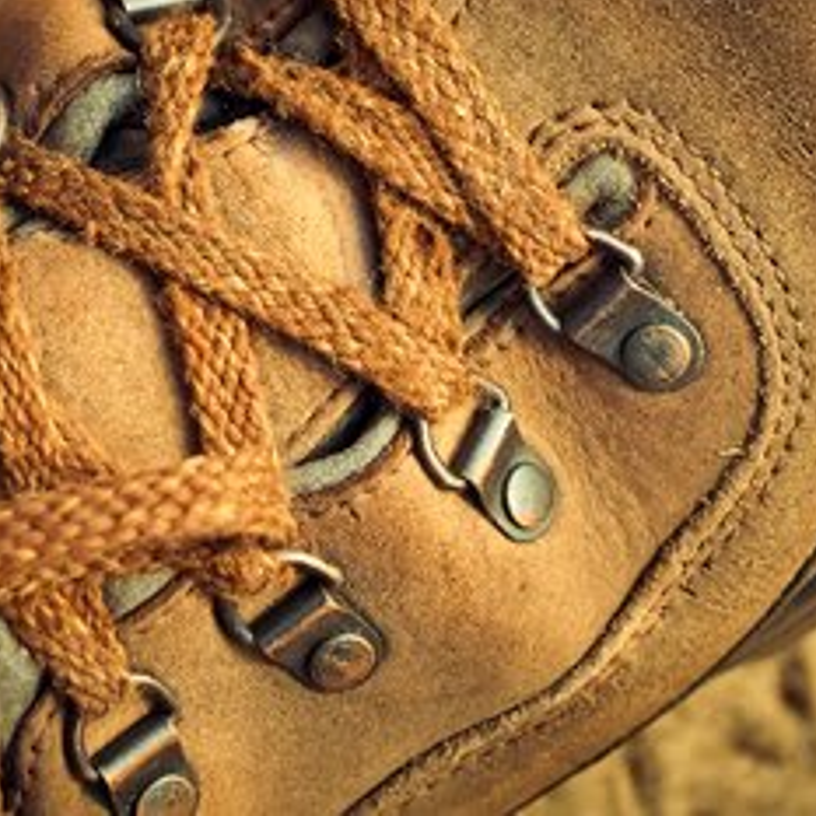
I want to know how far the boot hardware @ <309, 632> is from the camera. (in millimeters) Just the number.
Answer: 319
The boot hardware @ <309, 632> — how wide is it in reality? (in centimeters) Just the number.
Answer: 1.3
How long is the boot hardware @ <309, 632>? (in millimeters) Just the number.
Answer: 20
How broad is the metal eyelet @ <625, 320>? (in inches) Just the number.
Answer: 0.4
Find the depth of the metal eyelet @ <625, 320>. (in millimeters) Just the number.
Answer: 316
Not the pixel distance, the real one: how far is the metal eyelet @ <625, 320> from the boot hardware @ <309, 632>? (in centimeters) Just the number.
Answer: 5.0
